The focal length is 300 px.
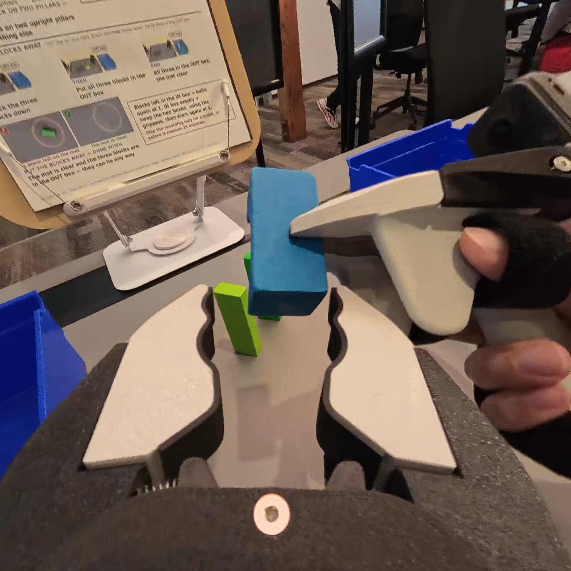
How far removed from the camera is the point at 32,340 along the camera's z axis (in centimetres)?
30.0

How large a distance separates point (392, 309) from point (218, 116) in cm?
37.9

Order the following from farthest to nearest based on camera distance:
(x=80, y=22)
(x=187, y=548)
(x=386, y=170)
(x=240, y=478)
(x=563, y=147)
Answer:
(x=386, y=170), (x=80, y=22), (x=240, y=478), (x=563, y=147), (x=187, y=548)

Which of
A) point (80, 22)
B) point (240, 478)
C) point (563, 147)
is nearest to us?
point (563, 147)

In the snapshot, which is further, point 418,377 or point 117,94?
point 117,94

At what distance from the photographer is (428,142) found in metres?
0.511

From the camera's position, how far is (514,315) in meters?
0.127

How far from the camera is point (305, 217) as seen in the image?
12.0cm

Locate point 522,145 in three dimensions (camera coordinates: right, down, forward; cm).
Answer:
(12.9, -7.5, 17.3)

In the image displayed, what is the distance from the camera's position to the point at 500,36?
125.8 centimetres

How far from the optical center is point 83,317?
40.6 cm

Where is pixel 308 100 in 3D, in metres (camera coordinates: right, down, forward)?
(0.319, -2.565, 4.370)

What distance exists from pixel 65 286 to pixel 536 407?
0.574 meters

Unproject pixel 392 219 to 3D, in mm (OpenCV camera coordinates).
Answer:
(39, -24, 112)

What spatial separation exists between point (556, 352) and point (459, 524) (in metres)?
0.090

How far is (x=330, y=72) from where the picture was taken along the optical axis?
4.975 m

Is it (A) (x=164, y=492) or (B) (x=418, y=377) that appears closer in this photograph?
(A) (x=164, y=492)

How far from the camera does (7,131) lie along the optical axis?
31.2 cm

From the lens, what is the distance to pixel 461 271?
11.1cm

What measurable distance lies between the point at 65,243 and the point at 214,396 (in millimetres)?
2665

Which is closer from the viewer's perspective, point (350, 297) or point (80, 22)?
point (350, 297)

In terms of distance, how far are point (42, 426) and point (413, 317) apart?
109 mm

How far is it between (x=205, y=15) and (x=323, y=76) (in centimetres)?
547.5
